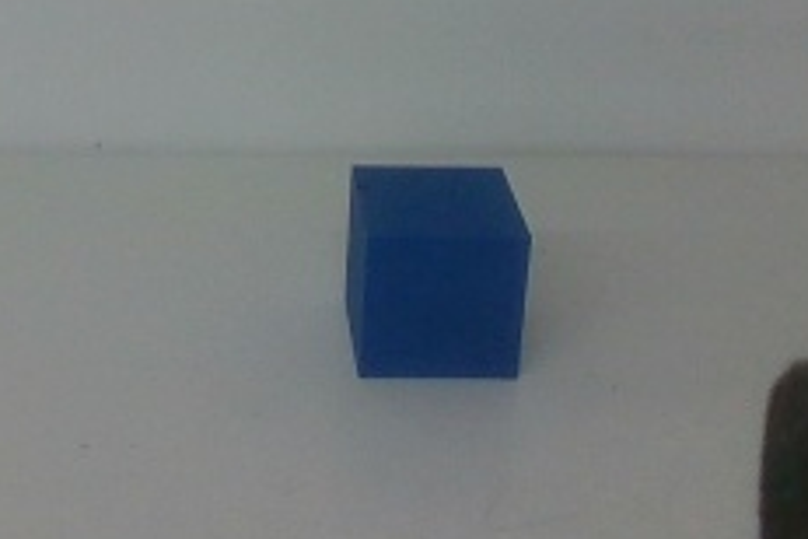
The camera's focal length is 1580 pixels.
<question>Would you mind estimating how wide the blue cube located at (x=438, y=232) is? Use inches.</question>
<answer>~2 inches.</answer>
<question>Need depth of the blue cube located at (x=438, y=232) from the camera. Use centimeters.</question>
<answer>~48 centimeters.</answer>
